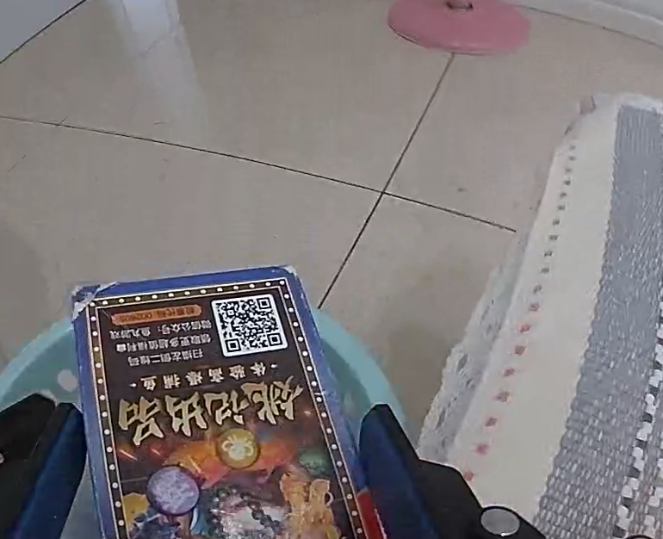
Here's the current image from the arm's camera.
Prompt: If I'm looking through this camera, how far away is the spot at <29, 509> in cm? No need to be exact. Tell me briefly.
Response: That's 7 centimetres.

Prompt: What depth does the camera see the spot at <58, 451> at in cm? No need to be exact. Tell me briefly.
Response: Close to 9 centimetres.

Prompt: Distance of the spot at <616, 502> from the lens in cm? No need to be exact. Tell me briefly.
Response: Its depth is about 17 centimetres.

